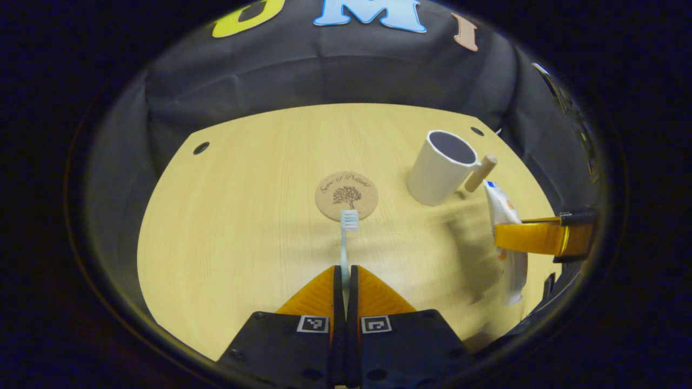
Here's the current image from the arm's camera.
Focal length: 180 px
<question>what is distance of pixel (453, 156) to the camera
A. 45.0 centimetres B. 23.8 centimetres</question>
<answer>B</answer>
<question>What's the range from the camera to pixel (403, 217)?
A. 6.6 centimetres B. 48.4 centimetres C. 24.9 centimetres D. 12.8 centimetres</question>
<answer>C</answer>
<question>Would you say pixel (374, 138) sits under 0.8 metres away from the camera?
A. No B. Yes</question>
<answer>B</answer>
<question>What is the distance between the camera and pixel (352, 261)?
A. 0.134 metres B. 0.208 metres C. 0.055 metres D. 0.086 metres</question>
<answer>B</answer>
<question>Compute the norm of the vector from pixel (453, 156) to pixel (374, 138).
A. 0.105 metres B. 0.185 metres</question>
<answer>B</answer>
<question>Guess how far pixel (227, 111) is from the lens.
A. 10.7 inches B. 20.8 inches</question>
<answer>B</answer>
